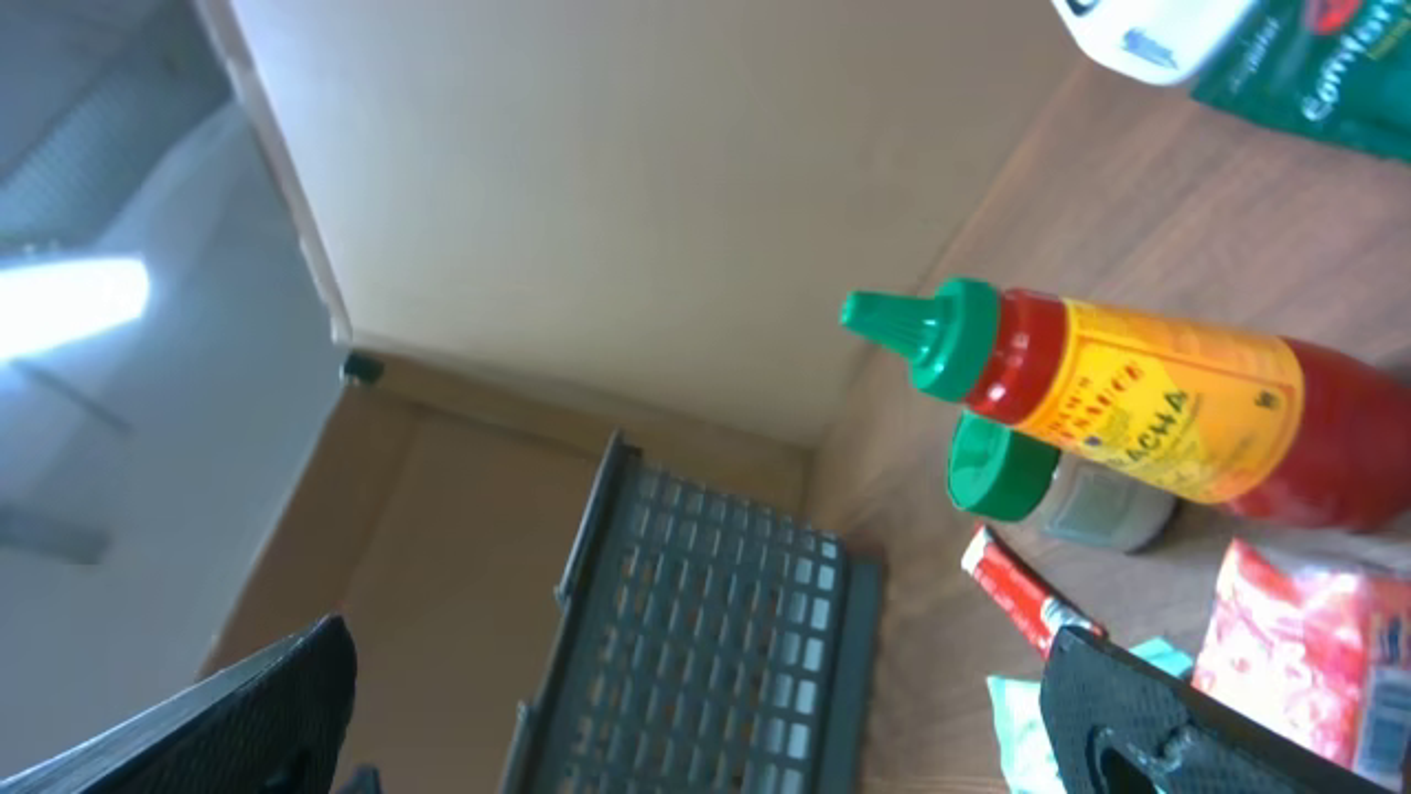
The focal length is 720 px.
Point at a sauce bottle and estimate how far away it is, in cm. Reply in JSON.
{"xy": [1251, 420], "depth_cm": 21.1}
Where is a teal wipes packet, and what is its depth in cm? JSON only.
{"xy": [1306, 76], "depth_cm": 28.8}
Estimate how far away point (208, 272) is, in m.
2.135
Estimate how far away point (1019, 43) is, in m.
0.552
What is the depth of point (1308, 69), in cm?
28.7
